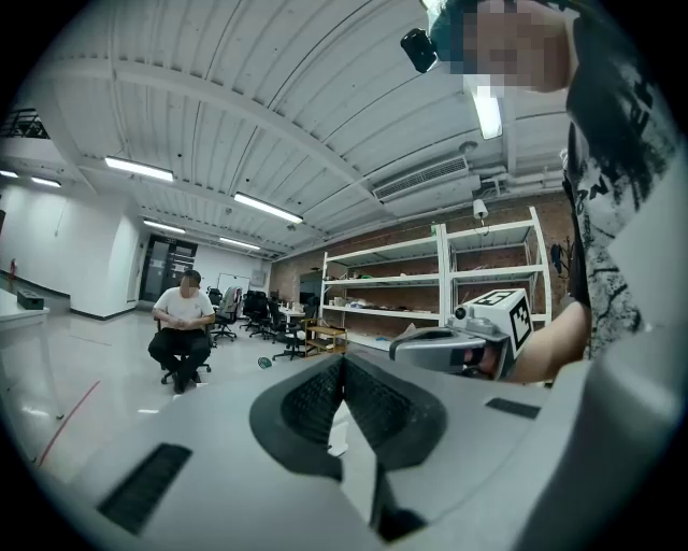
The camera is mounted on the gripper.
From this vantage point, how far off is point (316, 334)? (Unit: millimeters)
2748 mm
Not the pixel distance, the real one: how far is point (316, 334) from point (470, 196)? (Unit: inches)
126.4 in
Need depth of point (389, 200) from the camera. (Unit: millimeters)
2245 mm
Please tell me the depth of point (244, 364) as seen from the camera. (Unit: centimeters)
210.8 cm
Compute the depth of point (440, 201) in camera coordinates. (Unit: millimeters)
2009 mm
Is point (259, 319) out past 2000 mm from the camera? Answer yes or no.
Yes
